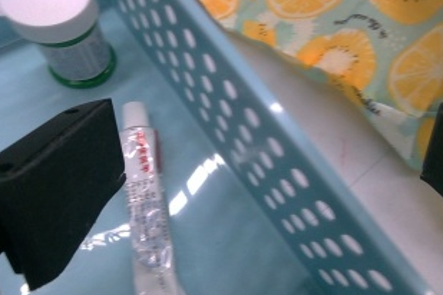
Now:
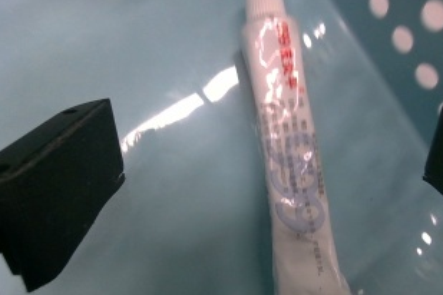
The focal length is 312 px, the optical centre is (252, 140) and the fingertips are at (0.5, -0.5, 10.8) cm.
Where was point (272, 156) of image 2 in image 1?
[132, 217]
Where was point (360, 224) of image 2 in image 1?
[210, 261]
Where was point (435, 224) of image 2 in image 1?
[267, 257]
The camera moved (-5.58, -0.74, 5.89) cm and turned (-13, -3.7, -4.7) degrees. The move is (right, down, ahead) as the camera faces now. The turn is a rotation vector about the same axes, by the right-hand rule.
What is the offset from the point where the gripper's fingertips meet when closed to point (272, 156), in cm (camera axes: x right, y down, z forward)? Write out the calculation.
Match in image 1: (132, 217)
Lens distortion: small
Corrected for the turn = (132, 217) rotated by (13, 3.7, 4.7) degrees = (155, 135)
Shift in x = 155 − 272 = -117 px
Pixels from centre = 155 − 252 = -97 px
Depth = (focal length × move right − pixels from centre × move ahead) / shift = (312 × (-5.58) − (-97) × 5.89) / (-117) = (-1740.96 − (-571.33)) / (-117) = -1169.63 / (-117) = 10.0 cm
Right of the camera = (x − centre x) × depth / focal length = (272 − 252) × 10.0 / 312 = 0.6 cm
Down from the camera = (y − centre y) × depth / focal length = (156 − 140) × 10.0 / 312 = 0.5 cm
Offset = (right, down, depth) − fingertips = (0.6, 0.5, 10.0) − (0.5, -0.5, 10.8) = (0.1, 1.0, -0.8) cm
Is that point where the fingertips would close? yes
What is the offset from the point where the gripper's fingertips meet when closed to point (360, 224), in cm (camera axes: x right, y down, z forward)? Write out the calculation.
Match in image 1: (210, 261)
Lens distortion: small
Corrected for the turn = (210, 261) rotated by (13, 3.7, 4.7) degrees = (226, 182)
Shift in x = 226 − 360 = -134 px
Pixels from centre = 226 − 252 = -26 px
Depth = (focal length × move right − pixels from centre × move ahead) / shift = (312 × (-5.58) − (-26) × 5.89) / (-134) = (-1740.96 − (-153.14)) / (-134) = -1587.82 / (-134) = 11.8 cm
Right of the camera = (x − centre x) × depth / focal length = (360 − 252) × 11.8 / 312 = 4.1 cm
Down from the camera = (y − centre y) × depth / focal length = (224 − 140) × 11.8 / 312 = 3.2 cm
Offset = (right, down, depth) − fingertips = (4.1, 3.2, 11.8) − (0.5, -0.5, 10.8) = (3.6, 3.7, 1.0) cm
Is that point where the fingertips would close? no
